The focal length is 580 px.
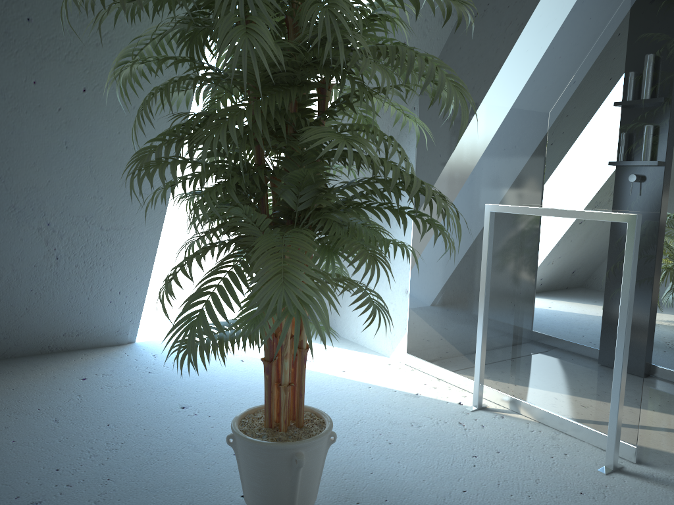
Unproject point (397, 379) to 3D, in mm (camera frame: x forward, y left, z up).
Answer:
(2795, -292, -607)

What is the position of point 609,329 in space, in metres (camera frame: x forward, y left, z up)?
(2.07, -0.97, -0.27)

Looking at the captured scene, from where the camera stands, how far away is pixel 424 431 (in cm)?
222

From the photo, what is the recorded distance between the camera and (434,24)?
2.60 meters

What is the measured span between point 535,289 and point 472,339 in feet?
1.39

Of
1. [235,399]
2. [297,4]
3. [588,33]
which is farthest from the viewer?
[235,399]

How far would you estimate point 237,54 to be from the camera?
1.09 meters

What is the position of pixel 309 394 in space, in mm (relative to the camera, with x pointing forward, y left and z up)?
(2555, 122, -624)

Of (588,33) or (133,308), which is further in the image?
(133,308)

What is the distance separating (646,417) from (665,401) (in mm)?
276

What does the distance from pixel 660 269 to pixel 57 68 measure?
9.24 ft

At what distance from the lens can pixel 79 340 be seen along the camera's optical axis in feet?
9.99

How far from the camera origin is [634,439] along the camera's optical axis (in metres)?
2.01

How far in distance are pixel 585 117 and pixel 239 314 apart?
1488 mm

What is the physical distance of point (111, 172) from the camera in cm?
241

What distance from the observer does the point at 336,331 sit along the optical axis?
140 inches

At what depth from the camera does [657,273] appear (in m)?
2.89

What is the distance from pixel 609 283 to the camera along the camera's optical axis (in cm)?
207

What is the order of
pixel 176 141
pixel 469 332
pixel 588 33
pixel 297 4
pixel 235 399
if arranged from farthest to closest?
pixel 469 332, pixel 235 399, pixel 588 33, pixel 297 4, pixel 176 141

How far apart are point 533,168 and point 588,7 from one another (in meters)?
0.60

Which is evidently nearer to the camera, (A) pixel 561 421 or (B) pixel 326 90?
(B) pixel 326 90

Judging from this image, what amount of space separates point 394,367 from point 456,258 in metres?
0.67

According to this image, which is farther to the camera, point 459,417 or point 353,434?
point 459,417
